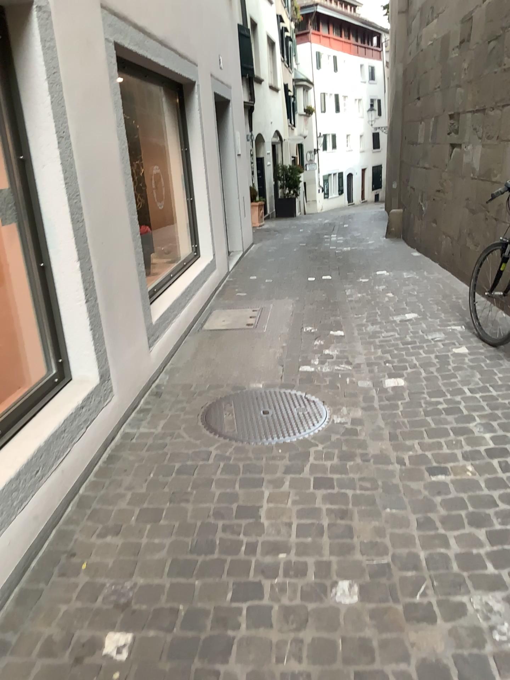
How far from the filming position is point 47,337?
2762 millimetres

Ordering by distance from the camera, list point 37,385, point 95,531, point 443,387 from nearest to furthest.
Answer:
point 95,531 < point 37,385 < point 443,387

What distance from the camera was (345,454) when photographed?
274 cm

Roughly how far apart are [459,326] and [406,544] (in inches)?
101

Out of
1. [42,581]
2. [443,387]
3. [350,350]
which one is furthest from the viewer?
[350,350]

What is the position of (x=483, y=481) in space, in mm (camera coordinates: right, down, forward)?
(969, 608, 2412)

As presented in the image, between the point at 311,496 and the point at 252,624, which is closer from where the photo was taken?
the point at 252,624

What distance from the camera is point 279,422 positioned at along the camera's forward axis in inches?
122

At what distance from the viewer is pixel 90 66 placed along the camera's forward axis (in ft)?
9.41

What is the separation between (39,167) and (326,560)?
204 cm

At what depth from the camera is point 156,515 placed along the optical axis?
93.2 inches

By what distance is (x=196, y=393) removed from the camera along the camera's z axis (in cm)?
354

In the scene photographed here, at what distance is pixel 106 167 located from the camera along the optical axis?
3.00 metres

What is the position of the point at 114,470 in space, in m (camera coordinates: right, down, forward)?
(-0.68, 0.63, 2.71)

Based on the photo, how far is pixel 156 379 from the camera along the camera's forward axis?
3.74m

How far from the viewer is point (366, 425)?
9.91 feet

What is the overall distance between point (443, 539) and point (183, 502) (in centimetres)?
107

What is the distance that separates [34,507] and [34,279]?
110 centimetres

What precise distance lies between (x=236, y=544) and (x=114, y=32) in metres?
2.91

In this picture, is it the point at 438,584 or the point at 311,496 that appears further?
the point at 311,496

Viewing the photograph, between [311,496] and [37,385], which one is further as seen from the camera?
[37,385]

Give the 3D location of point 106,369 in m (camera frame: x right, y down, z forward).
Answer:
(-0.78, 0.16, 2.96)

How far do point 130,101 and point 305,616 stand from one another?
384 centimetres
